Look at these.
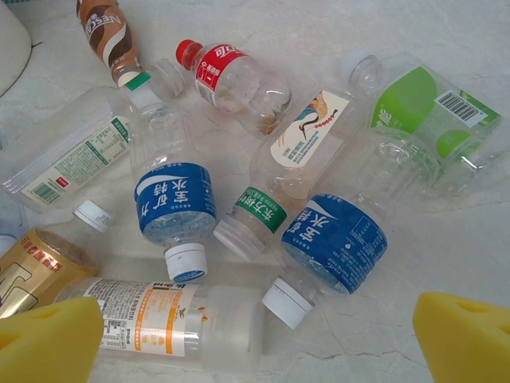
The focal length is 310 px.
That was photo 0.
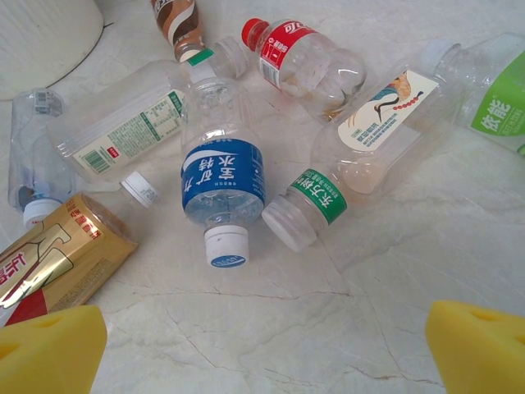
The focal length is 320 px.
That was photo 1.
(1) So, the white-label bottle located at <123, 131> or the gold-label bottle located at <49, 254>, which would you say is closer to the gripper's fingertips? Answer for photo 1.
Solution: the gold-label bottle
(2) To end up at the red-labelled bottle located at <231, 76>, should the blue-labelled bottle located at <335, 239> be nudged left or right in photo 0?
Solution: left
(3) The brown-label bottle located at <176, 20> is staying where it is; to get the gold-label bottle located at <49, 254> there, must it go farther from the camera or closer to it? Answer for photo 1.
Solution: farther
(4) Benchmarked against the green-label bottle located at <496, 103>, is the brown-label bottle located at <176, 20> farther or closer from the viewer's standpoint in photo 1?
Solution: farther
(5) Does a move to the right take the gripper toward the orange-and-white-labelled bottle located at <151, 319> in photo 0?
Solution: no
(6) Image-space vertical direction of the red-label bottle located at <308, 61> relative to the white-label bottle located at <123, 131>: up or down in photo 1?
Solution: up
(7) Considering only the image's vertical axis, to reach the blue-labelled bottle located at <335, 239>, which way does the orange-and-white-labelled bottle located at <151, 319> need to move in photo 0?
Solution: up
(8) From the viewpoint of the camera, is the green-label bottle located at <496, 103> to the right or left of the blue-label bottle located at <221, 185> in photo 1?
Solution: right
